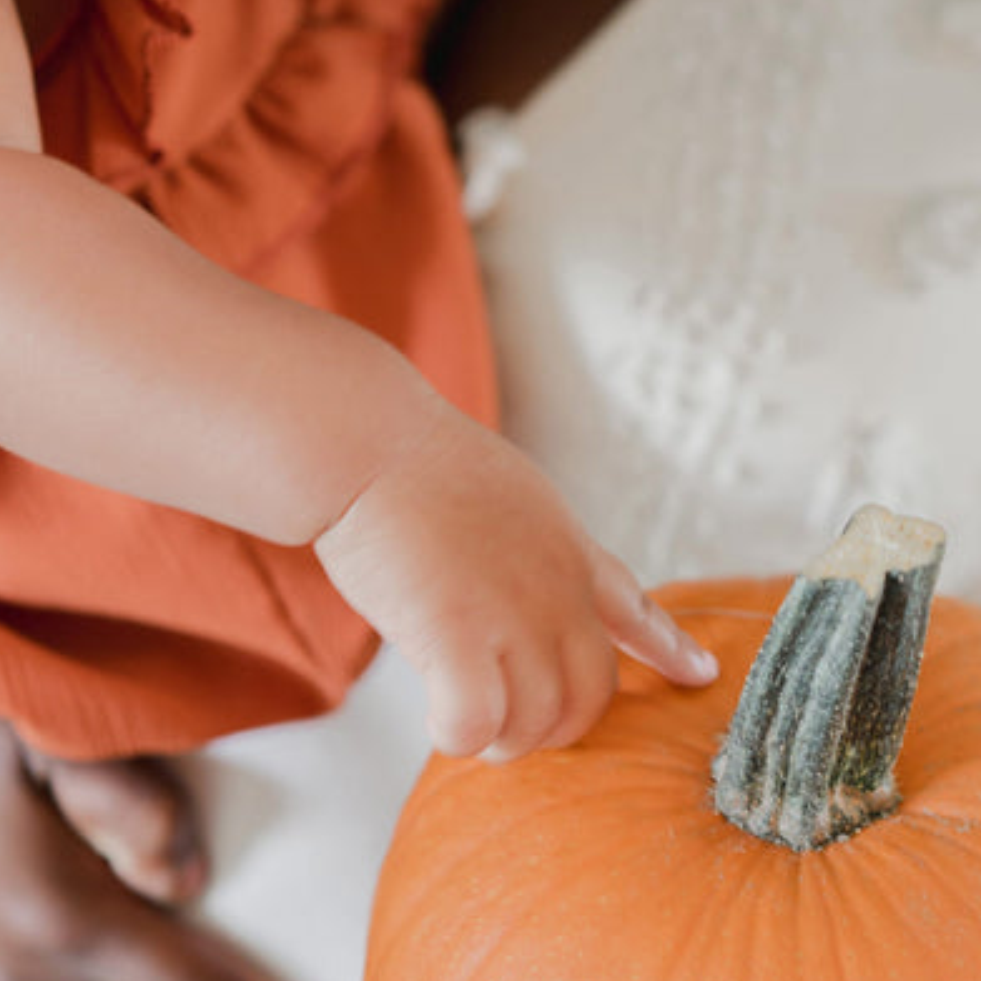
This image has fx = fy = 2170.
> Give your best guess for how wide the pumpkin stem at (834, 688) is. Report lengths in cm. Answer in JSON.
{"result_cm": 3.3}
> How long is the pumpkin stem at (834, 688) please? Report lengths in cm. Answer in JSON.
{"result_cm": 7.2}
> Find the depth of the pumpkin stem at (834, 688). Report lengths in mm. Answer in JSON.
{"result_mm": 442}
